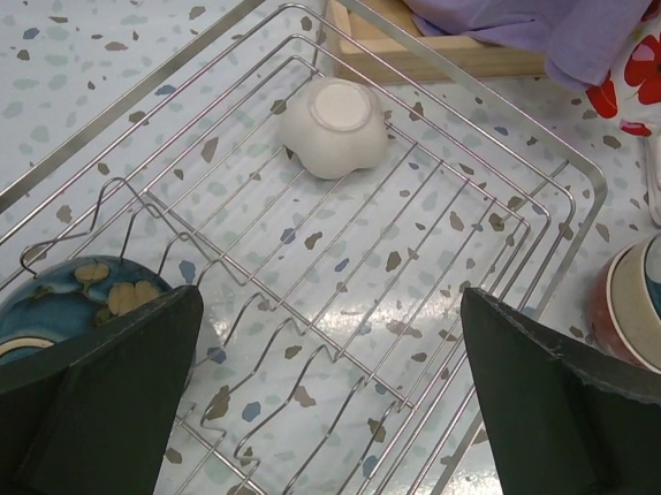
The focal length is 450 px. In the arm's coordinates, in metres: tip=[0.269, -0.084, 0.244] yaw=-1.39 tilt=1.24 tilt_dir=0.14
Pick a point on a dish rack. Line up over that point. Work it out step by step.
Dish rack: pixel (331, 386)
Where the gripper would land: (307, 363)
Offset right in the image: about 0.019 m
Offset up in the image: about -0.018 m
Image right, in the arm's axes = (cos(yaw), sin(yaw)) = (cos(-1.39), sin(-1.39)) = (0.180, -0.984)
Image up, in the arm's axes = (-sin(yaw), cos(yaw)) = (0.984, 0.180)
Move = offset right * image right + offset up * image up = 0.019 * (0.180, -0.984) + (-0.018) * (0.984, 0.180) = (-0.014, -0.022) m
New position = tip + move = (0.269, -0.084) + (-0.014, -0.022) = (0.255, -0.106) m
Distance to move = sqrt((-0.014)^2 + (-0.022)^2) = 0.026 m
Lined up before the move (within 0.02 m)? 0.026 >= 0.02, so no
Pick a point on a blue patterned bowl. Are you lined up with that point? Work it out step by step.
Blue patterned bowl: pixel (83, 292)
Where the gripper would land: (307, 363)
Offset right in the image: about -0.129 m
Offset up in the image: about 0.026 m
Image right, in the arm's axes = (cos(yaw), sin(yaw)) = (cos(-1.39), sin(-1.39)) = (0.180, -0.984)
Image up, in the arm's axes = (-sin(yaw), cos(yaw)) = (0.984, 0.180)
Move = offset right * image right + offset up * image up = -0.129 * (0.180, -0.984) + 0.026 * (0.984, 0.180) = (0.002, 0.132) m
New position = tip + move = (0.269, -0.084) + (0.002, 0.132) = (0.271, 0.048) m
Distance to move = sqrt(0.002^2 + 0.132^2) = 0.132 m
Lined up (within 0.02 m)? 0.132 >= 0.02, so no
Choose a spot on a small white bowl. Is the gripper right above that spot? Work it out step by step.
Small white bowl: pixel (333, 129)
Where the gripper would land: (307, 363)
Offset right in the image: about 0.012 m
Offset up in the image: about 0.177 m
Image right, in the arm's axes = (cos(yaw), sin(yaw)) = (cos(-1.39), sin(-1.39)) = (0.180, -0.984)
Image up, in the arm's axes = (-sin(yaw), cos(yaw)) = (0.984, 0.180)
Move = offset right * image right + offset up * image up = 0.012 * (0.180, -0.984) + 0.177 * (0.984, 0.180) = (0.176, 0.020) m
New position = tip + move = (0.269, -0.084) + (0.176, 0.020) = (0.445, -0.064) m
Distance to move = sqrt(0.176^2 + 0.020^2) = 0.177 m
Lined up (within 0.02 m)? 0.177 >= 0.02, so no
